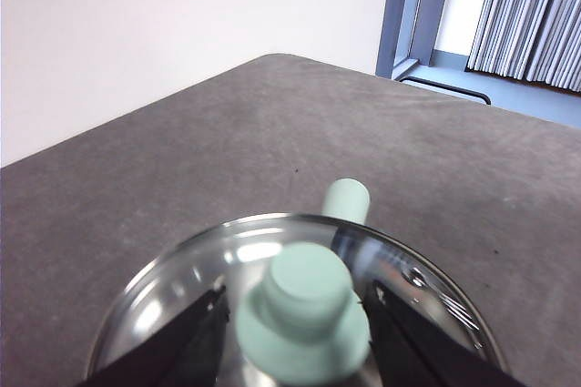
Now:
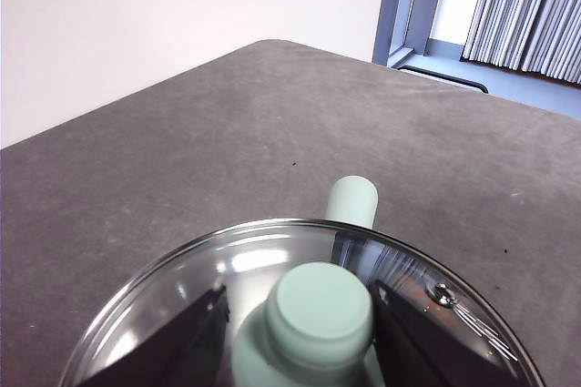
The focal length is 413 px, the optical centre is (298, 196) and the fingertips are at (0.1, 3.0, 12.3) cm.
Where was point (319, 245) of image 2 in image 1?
[311, 236]
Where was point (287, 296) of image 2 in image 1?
[280, 269]
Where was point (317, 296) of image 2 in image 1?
[302, 269]
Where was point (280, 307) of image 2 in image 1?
[275, 278]
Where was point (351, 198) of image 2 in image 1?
[344, 197]
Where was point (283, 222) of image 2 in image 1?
[282, 217]
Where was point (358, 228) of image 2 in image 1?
[346, 222]
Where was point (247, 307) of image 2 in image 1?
[249, 289]
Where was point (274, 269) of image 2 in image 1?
[272, 257]
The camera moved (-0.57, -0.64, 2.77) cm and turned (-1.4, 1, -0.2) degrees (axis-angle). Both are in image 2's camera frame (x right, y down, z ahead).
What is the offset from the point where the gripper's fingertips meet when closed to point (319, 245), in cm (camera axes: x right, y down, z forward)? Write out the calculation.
Match in image 1: (311, 236)
Lens distortion: small
With the camera's turn undone = (311, 236) rotated by (1.4, -1, 0.2) degrees = (304, 226)
Disparity in y = 226 - 245 = -19 px
Pixels from centre = 226 - 196 = 30 px
Depth = (focal length * move down - pixels from centre * move ahead) / disparity = (413 * (-0.64) - 30 * 2.77) / (-19) = (-264.32 - 83.1) / (-19) = -347.42 / (-19) = 18.3 cm
Right of the camera = (x - centre x) * depth / focal length = (319 - 298) * 18.3 / 413 = 0.9 cm
Down from the camera = (y - centre y) * depth / focal length = (245 - 196) * 18.3 / 413 = 2.2 cm
Offset = (right, down, depth) - fingertips = (0.9, 2.2, 18.3) - (0.1, 3.0, 12.3) = (0.8, -0.8, 6.0) cm
Between the fingers? no
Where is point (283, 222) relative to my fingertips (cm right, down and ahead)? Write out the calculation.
Match in image 1: (282, 217)
Lens distortion: small
With the camera's turn undone = (282, 217) rotated by (1.4, -1, 0.2) degrees = (275, 207)
Disparity in y = 207 - 222 = -15 px
Pixels from centre = 207 - 196 = 11 px
Depth = (focal length * move down - pixels from centre * move ahead) / disparity = (413 * (-0.64) - 11 * 2.77) / (-15) = (-264.32 - 30.47) / (-15) = -294.79 / (-15) = 19.7 cm
Right of the camera = (x - centre x) * depth / focal length = (283 - 298) * 19.7 / 413 = -0.7 cm
Down from the camera = (y - centre y) * depth / focal length = (222 - 196) * 19.7 / 413 = 1.2 cm
Offset = (right, down, depth) - fingertips = (-0.7, 1.2, 19.7) - (0.1, 3.0, 12.3) = (-0.8, -1.8, 7.4) cm
Between the fingers? no
